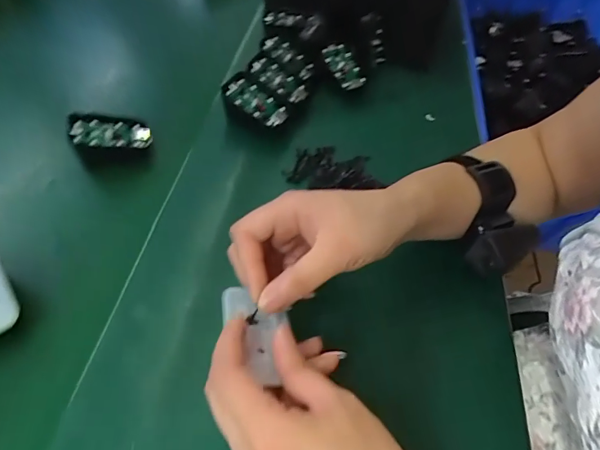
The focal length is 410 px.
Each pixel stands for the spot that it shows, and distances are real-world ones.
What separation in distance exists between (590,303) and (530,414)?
0.124m

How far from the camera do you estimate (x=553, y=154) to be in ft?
1.075

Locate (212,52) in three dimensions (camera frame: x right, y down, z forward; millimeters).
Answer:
(-241, -476, 1118)

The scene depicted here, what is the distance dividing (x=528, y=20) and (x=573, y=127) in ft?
2.065

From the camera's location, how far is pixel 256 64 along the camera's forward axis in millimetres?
428

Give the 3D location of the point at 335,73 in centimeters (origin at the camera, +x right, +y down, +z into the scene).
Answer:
(4.0, -17.2, 46.1)

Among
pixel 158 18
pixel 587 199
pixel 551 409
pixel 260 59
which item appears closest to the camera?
pixel 551 409

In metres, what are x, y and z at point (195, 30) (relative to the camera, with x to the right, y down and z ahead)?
(-0.264, -0.489, 1.018)

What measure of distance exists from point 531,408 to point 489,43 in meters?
0.731

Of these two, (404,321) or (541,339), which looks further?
(541,339)

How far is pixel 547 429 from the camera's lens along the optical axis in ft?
0.917

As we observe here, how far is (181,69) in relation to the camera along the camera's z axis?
1.281 metres

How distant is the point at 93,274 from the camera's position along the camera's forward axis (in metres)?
0.371

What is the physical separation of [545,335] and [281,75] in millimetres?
353

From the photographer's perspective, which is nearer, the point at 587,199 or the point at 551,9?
the point at 587,199

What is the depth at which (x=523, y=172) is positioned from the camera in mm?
328

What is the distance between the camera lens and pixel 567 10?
2.489 ft

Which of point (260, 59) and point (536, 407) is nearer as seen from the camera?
point (536, 407)

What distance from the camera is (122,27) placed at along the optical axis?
44.67 inches

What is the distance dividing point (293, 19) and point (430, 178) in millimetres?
304

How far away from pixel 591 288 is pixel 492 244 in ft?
0.288

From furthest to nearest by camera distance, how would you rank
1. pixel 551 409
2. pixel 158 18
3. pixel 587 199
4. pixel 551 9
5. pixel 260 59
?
pixel 158 18, pixel 551 9, pixel 260 59, pixel 587 199, pixel 551 409

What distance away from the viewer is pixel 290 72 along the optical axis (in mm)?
452
